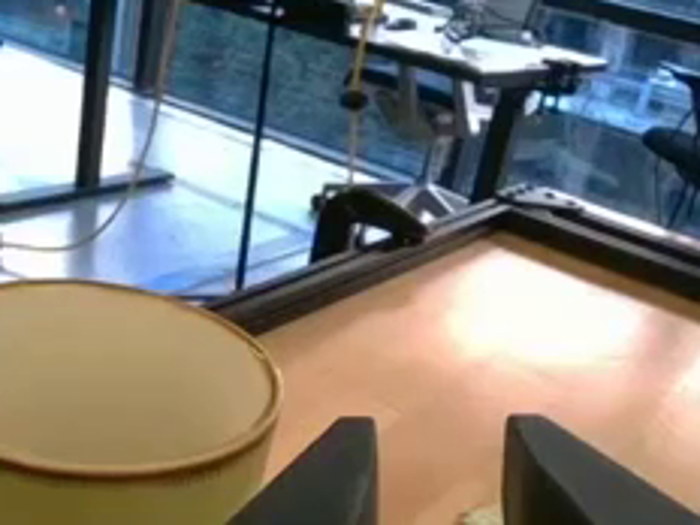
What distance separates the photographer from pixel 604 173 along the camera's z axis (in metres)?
3.525

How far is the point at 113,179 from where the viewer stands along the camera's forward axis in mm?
3438

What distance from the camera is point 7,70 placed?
181.47 inches

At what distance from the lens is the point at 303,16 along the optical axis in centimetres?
235.3

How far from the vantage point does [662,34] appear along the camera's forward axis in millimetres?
3403

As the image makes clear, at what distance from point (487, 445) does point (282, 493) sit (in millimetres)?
414

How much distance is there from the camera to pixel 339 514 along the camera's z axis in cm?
7.9

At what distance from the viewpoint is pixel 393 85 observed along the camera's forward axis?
311.6 centimetres

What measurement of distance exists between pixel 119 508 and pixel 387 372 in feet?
1.112

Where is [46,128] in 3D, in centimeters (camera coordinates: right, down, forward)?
(-122.7, -53.8, 392.8)

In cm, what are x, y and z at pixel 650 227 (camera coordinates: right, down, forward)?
(26.5, -3.0, 87.1)

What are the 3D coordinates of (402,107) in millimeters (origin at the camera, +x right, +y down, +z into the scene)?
(172, -517, 3297)

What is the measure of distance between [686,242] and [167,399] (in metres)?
0.677

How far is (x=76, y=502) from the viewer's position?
20.0 cm

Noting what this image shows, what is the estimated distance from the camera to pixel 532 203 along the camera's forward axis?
862 millimetres
